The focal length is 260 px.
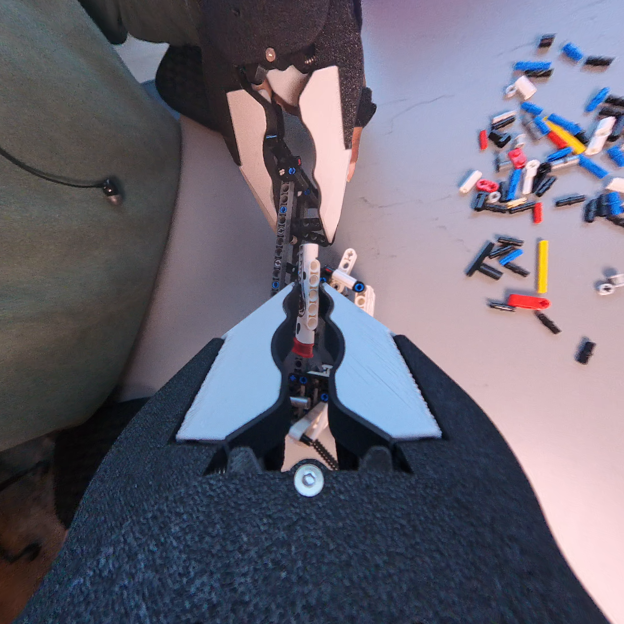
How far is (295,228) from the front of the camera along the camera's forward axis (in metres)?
0.20

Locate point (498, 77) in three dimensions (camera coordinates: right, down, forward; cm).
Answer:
(15.9, -20.0, 22.3)

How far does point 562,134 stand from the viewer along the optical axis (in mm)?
199

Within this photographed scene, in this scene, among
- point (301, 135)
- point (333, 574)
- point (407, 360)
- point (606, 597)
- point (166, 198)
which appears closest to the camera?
point (333, 574)

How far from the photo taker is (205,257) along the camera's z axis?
0.30 metres

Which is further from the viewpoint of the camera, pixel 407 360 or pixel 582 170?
pixel 582 170

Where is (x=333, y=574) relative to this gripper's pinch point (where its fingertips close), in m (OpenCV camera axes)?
(0.003, 0.055, -0.112)

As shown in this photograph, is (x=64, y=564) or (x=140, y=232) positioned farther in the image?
(x=140, y=232)

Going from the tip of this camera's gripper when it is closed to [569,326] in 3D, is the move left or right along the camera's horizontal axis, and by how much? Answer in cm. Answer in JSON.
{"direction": "right", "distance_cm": 18.3}

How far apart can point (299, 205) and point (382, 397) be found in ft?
0.54

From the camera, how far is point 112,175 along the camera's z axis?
0.25m

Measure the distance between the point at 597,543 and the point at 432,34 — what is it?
0.42 meters

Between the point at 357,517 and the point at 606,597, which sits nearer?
the point at 357,517

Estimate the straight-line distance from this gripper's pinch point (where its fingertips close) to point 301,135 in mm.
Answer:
214

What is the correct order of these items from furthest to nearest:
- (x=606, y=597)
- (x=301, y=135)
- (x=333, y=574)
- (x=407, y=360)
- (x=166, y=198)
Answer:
1. (x=166, y=198)
2. (x=301, y=135)
3. (x=606, y=597)
4. (x=407, y=360)
5. (x=333, y=574)

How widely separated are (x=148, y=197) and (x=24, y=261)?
131 mm

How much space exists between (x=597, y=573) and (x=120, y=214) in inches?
18.31

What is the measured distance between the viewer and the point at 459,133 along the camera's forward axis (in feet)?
0.75

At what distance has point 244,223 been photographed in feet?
0.94

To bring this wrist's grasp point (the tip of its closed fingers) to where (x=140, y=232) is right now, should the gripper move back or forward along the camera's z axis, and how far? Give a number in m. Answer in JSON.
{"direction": "forward", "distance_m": 0.129}

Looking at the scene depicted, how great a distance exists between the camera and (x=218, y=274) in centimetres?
29.0

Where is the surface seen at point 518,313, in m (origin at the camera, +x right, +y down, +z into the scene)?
(0.155, 0.001, 0.197)

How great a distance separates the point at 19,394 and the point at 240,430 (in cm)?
26.0

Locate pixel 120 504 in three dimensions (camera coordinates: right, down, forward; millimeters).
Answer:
(-38, 38, 52)

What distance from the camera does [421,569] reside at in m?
0.04

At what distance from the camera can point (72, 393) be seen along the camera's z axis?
0.25 meters

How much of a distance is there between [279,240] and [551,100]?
0.799ft
